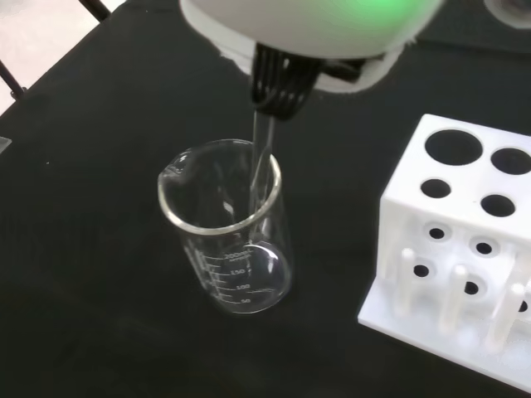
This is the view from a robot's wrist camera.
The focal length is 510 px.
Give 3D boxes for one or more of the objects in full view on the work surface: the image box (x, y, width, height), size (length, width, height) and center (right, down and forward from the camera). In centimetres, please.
clear glass beaker: [158, 139, 135, 174]; [6.9, 6.4, 9.8]; [-1.8, 2.1, 31.7] cm

